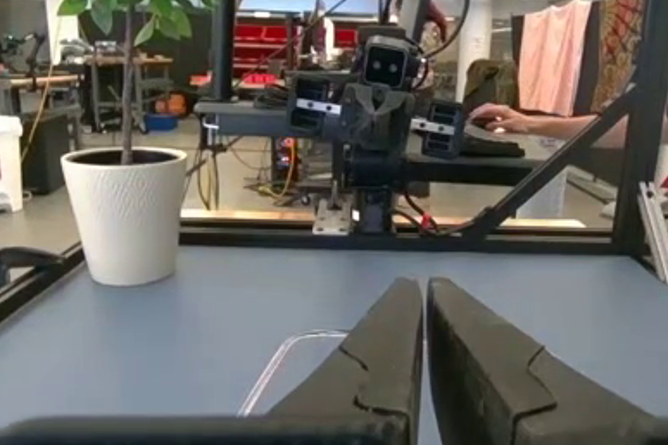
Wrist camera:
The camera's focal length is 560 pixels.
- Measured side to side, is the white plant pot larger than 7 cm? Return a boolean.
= true
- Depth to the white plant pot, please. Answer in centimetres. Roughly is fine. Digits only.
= 58
